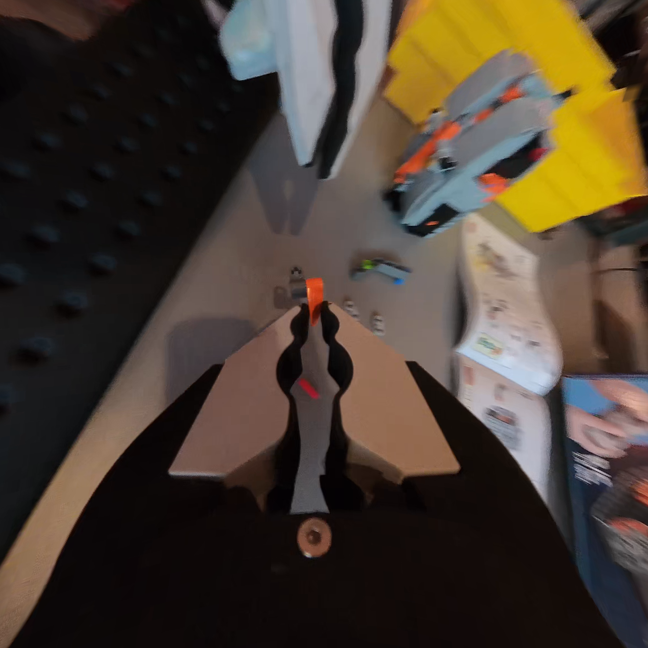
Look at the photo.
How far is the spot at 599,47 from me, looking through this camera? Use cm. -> 258.4 cm.
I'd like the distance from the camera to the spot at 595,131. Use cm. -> 40.8 cm.
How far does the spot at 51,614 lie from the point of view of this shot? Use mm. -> 43 mm.
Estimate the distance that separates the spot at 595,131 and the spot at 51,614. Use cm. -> 61.8 cm.
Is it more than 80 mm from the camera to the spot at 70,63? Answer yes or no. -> Yes.
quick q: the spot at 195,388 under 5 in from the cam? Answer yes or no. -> Yes.
